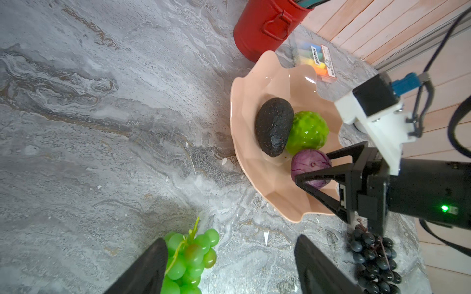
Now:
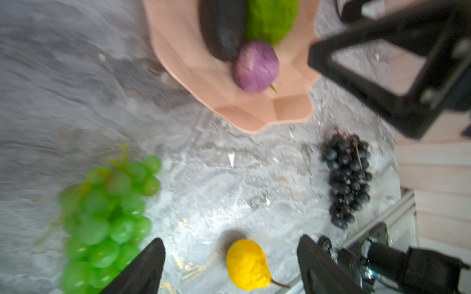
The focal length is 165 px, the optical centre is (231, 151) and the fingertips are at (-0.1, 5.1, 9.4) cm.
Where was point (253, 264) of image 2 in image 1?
out of view
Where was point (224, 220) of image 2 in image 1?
out of view
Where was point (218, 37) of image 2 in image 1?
[270, 141]
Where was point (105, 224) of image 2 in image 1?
[178, 289]
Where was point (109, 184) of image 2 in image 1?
[189, 255]
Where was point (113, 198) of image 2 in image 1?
[187, 267]
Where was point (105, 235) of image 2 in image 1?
out of view
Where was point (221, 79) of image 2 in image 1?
[266, 168]
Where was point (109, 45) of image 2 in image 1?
[192, 136]
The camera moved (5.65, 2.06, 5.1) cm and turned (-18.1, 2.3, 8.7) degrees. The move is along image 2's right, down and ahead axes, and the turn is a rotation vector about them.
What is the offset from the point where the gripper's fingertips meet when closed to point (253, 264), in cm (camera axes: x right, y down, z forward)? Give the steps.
In image 1: out of view, so can't triangulate
Depth ≈ 20.1 cm
Right of the camera ≈ 2.7 cm
Down from the camera ≈ 12.9 cm
From the fingertips = (right, down, depth) − fingertips = (2.7, 12.9, 20.1) − (-0.1, 5.1, 9.4) = (2.8, 7.8, 10.7) cm
Between the fingers? no
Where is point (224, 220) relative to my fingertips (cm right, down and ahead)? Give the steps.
In image 1: out of view, so can't triangulate
Depth ≈ 23.5 cm
Right of the camera ≈ -0.9 cm
Down from the camera ≈ 9.2 cm
From the fingertips = (right, down, depth) − fingertips = (-0.9, 9.2, 23.5) − (-0.1, 5.1, 9.4) = (-0.8, 4.1, 14.1) cm
Between the fingers? no
